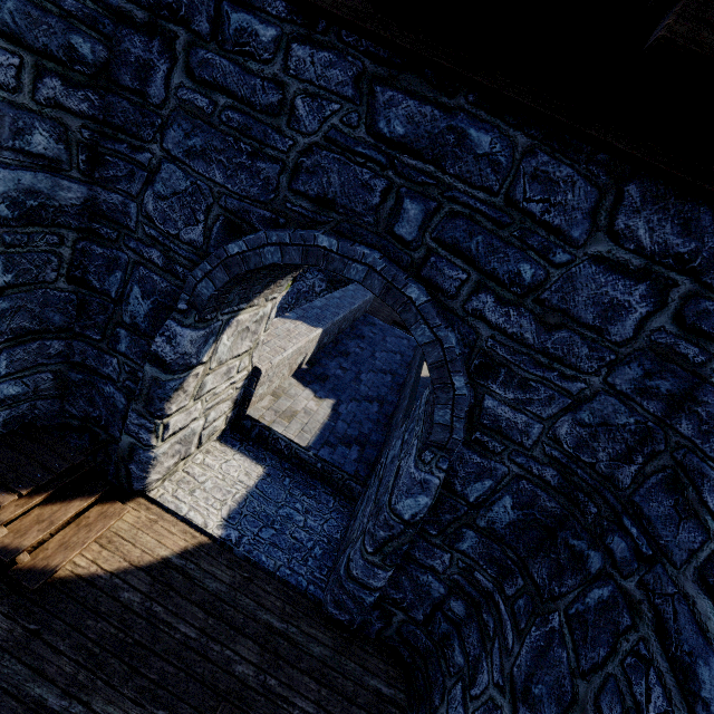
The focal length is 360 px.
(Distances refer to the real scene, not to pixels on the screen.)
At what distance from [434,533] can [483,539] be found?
530mm

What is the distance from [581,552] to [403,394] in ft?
20.0

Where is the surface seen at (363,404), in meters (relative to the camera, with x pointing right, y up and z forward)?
(0.15, -1.19, 8.96)

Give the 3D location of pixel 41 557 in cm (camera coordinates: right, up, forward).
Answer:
(-341, -216, 386)

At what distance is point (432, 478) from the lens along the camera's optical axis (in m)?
3.65

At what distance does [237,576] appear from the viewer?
4.68 m

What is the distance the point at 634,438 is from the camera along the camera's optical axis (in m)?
3.13

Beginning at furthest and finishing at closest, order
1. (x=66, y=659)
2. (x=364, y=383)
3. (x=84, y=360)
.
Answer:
1. (x=364, y=383)
2. (x=84, y=360)
3. (x=66, y=659)

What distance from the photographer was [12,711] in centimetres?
301

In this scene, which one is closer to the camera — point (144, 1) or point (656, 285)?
point (656, 285)

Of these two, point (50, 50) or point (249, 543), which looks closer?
point (50, 50)

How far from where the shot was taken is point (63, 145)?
3.33 meters

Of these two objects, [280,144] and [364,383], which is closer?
[280,144]

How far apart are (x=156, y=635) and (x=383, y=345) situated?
1057 centimetres

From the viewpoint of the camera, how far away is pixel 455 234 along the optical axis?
3070 millimetres

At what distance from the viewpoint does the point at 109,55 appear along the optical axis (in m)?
3.21

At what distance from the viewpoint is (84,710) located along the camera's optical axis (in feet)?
10.4

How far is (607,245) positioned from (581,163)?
66cm

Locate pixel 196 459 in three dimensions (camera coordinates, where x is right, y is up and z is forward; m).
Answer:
(-2.68, -1.71, 5.97)

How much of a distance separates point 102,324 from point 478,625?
563 centimetres

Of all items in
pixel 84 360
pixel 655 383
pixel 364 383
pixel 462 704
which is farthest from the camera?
pixel 364 383

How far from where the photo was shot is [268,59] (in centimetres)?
302

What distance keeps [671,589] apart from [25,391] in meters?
6.48
